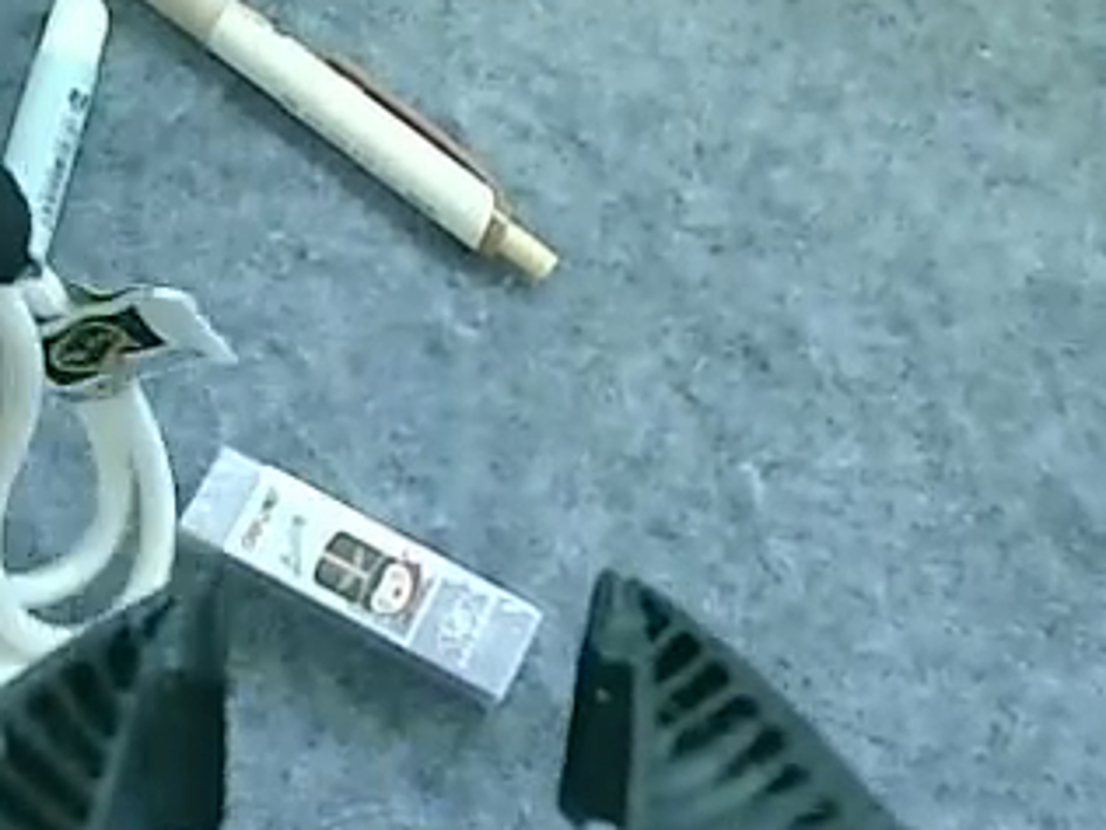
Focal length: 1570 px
At full length, the small eraser at x=453, y=625 measures close to 59 millimeters.
Edge to edge, the small eraser at x=453, y=625 spans 17 millimeters.
As far as I can tell, the small eraser at x=453, y=625 is 254 millimeters from the camera.
